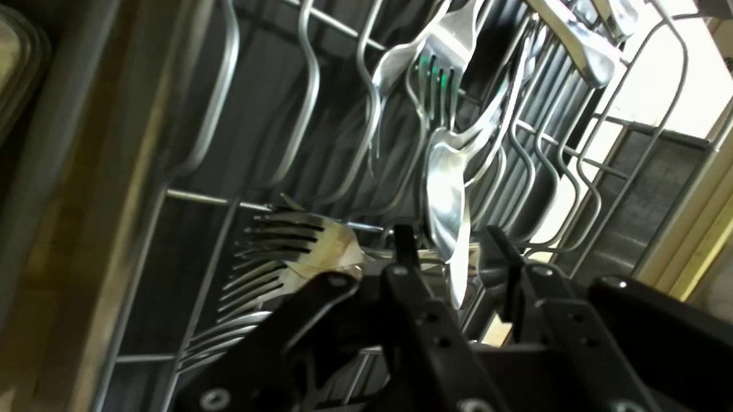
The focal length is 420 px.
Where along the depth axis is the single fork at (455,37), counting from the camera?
20.4 centimetres
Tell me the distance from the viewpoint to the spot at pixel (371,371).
29.7 centimetres
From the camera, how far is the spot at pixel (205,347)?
22.1 centimetres
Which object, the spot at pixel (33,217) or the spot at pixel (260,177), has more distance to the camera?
the spot at pixel (260,177)
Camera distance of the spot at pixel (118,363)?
20.3 centimetres
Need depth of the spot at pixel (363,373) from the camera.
29.3 centimetres
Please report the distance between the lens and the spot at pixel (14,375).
20.9 centimetres
